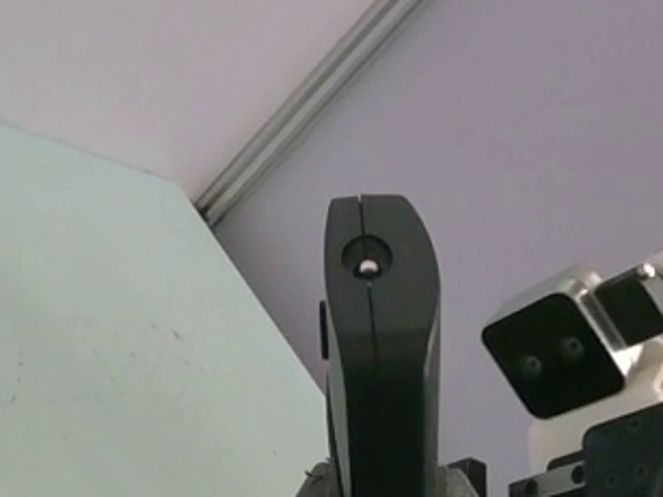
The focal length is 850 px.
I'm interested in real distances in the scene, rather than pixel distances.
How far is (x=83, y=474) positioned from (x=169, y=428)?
0.101 metres

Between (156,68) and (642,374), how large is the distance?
646 mm

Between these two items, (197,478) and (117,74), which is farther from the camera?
(117,74)

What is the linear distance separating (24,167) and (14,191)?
47mm

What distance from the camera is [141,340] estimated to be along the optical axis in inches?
26.16

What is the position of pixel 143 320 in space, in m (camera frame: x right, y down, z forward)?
(-0.149, 0.059, 0.689)

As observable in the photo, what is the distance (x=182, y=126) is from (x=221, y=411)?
1.138 feet

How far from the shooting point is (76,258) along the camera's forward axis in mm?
689

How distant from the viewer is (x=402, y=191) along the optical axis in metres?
0.879

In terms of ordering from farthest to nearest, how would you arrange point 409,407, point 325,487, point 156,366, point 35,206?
point 35,206, point 156,366, point 325,487, point 409,407

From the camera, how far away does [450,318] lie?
0.836 metres

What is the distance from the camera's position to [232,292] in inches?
33.25

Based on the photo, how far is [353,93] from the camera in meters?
0.924

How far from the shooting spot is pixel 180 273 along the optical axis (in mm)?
796

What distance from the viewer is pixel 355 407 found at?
3.78 inches

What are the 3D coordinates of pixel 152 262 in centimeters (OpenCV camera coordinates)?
(-15.8, 1.4, 77.2)

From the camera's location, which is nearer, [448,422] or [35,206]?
[35,206]

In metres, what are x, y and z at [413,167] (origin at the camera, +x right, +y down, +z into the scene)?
(0.085, -0.081, 0.877)

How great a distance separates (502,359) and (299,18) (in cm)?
64.5

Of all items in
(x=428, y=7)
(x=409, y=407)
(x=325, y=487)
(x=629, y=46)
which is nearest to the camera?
(x=409, y=407)

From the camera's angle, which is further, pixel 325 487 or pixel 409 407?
pixel 325 487

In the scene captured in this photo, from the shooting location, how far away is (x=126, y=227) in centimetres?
78.8
